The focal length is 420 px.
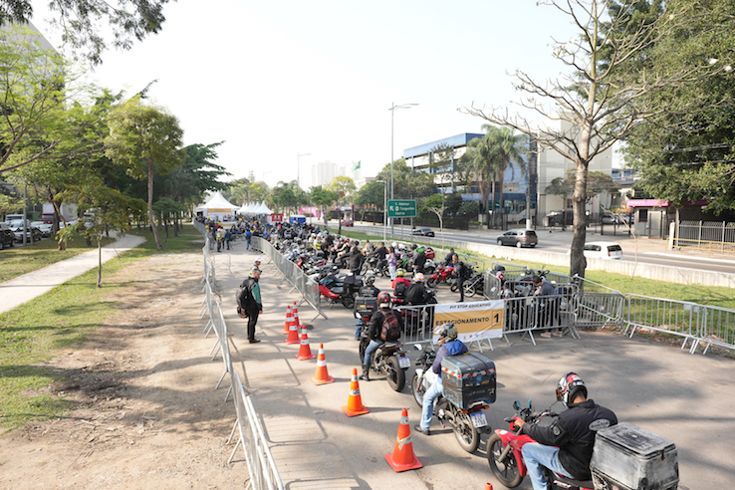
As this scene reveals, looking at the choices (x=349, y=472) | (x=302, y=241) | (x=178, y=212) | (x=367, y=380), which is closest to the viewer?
(x=349, y=472)

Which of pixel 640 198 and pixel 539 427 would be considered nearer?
pixel 539 427

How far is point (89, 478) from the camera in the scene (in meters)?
4.82

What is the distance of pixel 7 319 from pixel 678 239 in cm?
3739

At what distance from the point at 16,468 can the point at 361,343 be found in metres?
5.06

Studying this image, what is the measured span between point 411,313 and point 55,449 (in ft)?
20.9

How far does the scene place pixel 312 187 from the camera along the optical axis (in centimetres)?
7330

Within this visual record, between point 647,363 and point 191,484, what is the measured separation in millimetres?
8539

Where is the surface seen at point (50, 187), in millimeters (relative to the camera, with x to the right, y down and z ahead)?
(-21619, -3911, 28817)

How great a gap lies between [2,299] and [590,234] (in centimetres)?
4952

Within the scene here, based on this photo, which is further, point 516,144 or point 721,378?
point 516,144

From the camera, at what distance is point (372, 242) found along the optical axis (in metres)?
25.0

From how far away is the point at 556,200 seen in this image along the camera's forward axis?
68.5 m

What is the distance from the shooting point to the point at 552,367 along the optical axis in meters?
8.23

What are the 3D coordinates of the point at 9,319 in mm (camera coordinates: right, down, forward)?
(-9551, 1977, 11309)

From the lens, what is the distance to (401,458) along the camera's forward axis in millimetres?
4943

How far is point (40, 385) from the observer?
7386 mm

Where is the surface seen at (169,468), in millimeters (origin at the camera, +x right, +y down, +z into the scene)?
(-2319, 2623, 4988)

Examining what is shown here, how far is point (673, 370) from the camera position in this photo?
8.13 m

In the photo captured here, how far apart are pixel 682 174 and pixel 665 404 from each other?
21.6m

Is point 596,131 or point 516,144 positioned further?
point 516,144

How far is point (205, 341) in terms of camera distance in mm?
9762

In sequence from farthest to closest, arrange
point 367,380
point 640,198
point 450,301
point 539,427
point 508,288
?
point 640,198
point 450,301
point 508,288
point 367,380
point 539,427
